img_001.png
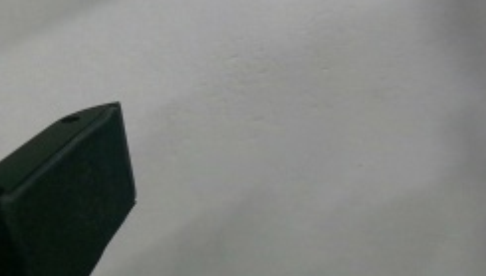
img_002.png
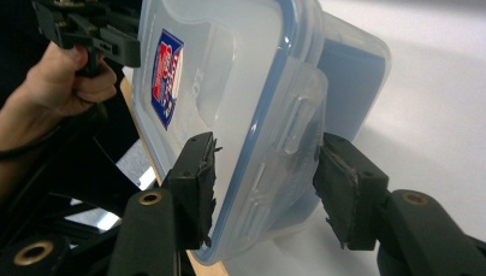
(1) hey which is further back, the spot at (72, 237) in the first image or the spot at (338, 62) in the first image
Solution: the spot at (338, 62) in the first image
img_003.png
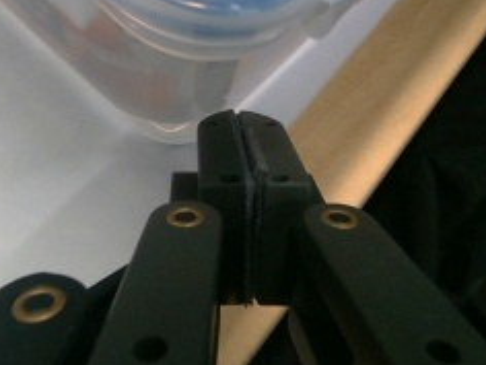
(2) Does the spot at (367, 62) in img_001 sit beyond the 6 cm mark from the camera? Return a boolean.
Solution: true
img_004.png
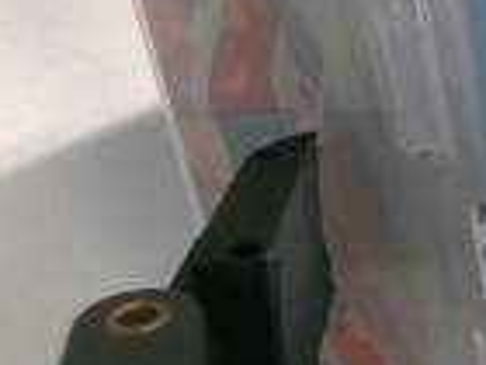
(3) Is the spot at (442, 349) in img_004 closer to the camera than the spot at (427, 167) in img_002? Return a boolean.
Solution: true
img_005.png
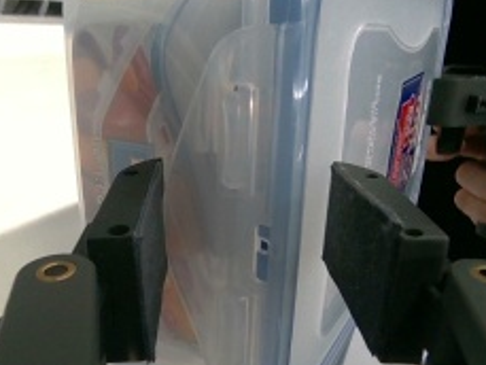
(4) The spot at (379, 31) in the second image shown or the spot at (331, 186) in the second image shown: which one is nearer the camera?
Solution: the spot at (331, 186) in the second image shown
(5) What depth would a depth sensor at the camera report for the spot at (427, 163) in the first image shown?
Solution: 11.8 cm
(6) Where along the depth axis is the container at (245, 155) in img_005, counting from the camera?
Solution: 12.8 cm
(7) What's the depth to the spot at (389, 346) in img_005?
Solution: 9.0 cm
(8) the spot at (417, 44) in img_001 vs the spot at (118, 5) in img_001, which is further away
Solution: the spot at (118, 5) in img_001
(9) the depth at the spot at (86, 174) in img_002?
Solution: 44.2 cm
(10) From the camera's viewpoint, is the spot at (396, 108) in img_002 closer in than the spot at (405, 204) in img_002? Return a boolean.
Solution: false
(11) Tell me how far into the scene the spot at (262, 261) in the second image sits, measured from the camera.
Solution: 16.3 cm
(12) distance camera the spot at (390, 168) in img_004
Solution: 10.7 cm
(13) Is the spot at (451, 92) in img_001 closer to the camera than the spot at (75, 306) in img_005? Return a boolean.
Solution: false
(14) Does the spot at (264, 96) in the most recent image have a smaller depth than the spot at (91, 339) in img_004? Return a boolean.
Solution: false
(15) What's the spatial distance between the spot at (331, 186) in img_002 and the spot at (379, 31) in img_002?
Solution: 16.5 cm
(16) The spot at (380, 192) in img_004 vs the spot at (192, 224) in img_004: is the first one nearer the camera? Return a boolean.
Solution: true
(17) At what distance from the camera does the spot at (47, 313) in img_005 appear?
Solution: 6.6 cm
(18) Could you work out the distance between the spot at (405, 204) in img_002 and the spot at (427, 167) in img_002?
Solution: 9.3 cm
